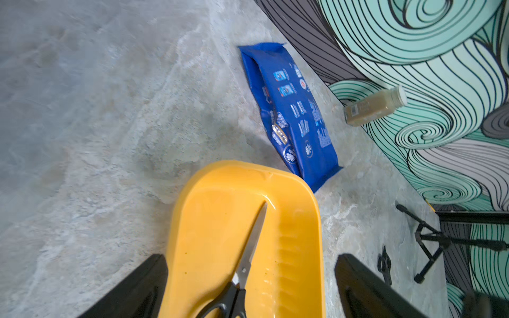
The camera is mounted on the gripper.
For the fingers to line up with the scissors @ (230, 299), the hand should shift 2.1 cm to the left.
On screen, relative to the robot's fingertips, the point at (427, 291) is lower.
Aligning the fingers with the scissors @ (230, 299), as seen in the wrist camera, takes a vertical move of 11.4 cm down.
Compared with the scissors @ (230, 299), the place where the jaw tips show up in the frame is higher.
